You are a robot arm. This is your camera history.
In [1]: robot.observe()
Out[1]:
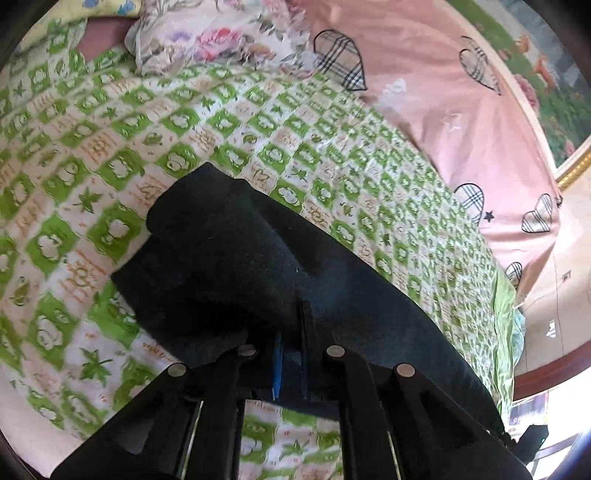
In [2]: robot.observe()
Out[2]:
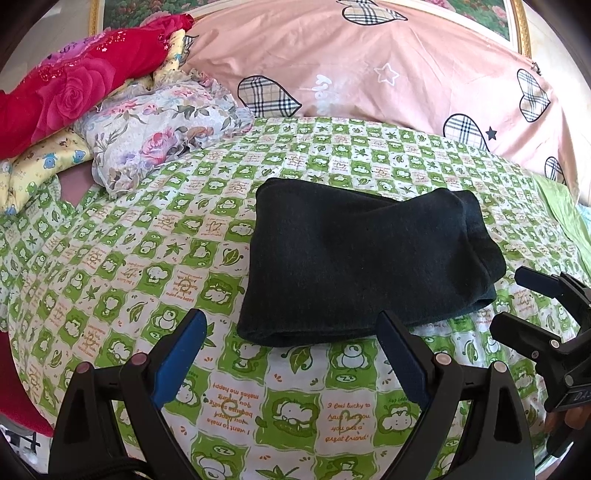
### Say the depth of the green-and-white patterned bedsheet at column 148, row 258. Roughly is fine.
23 centimetres

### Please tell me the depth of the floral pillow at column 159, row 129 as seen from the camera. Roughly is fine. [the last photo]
38 centimetres

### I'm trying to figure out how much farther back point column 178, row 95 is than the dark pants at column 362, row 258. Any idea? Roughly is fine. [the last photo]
25 centimetres

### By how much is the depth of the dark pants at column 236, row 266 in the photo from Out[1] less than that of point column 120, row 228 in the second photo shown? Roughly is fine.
15 centimetres

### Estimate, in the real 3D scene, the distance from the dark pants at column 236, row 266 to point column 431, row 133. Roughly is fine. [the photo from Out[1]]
59 centimetres

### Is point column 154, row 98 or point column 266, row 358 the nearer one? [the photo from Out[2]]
point column 266, row 358

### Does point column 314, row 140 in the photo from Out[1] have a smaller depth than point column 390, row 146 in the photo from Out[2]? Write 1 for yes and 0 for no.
1

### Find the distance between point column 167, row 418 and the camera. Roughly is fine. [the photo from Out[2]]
11 centimetres

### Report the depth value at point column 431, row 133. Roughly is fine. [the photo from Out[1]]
44 centimetres

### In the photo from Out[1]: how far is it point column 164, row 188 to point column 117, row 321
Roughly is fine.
12 centimetres

